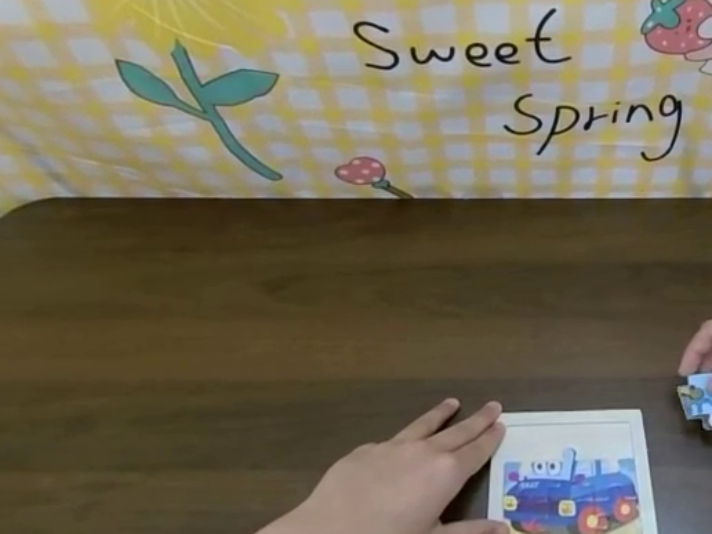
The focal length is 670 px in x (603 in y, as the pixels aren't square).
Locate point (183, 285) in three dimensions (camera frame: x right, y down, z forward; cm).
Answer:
(-14.6, 1.5, 68.5)

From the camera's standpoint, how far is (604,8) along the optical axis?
44.3cm

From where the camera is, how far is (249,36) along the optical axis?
1.734 ft

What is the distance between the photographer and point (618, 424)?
47.8 cm

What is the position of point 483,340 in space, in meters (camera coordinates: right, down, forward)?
(0.101, 0.067, 0.555)

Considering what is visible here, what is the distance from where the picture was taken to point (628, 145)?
22.55 inches

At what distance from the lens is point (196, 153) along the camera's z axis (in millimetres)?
676

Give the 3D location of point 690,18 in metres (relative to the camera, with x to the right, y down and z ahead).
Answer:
(0.244, -0.208, 0.448)

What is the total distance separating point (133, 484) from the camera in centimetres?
54.6

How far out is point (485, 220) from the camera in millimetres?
661

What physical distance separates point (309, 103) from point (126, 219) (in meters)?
0.286

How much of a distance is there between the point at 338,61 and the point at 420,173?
16.4cm

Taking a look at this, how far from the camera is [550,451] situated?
1.566 ft

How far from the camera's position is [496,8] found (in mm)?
468

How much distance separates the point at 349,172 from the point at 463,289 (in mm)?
172

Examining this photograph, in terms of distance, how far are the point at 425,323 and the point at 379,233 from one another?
13.8cm
